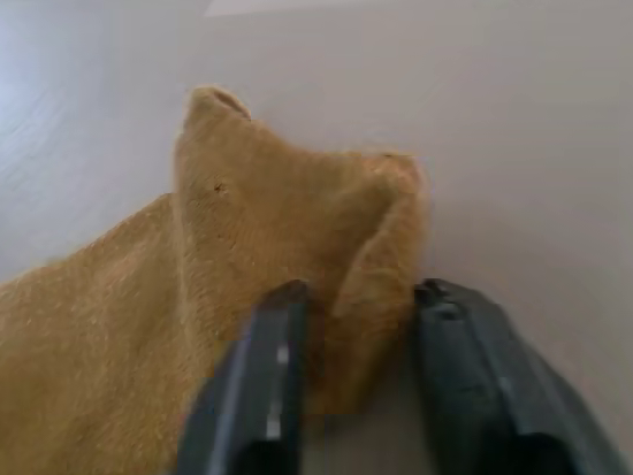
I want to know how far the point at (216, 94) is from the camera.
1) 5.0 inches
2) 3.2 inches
1) 5.0 inches
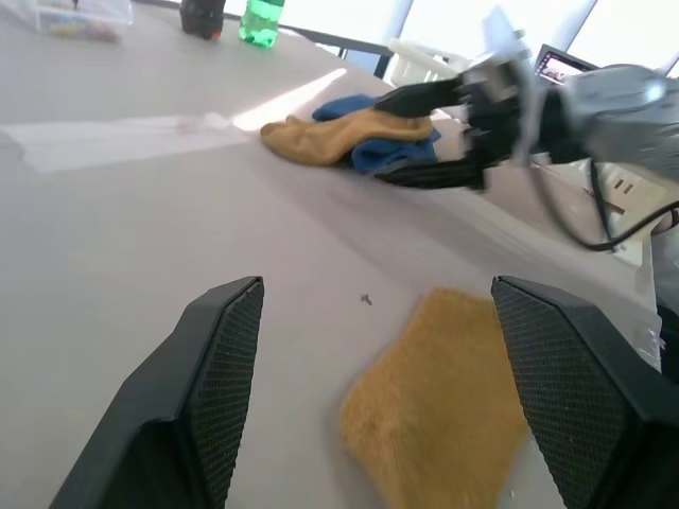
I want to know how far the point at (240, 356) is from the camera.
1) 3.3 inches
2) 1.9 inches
1) 3.3 inches
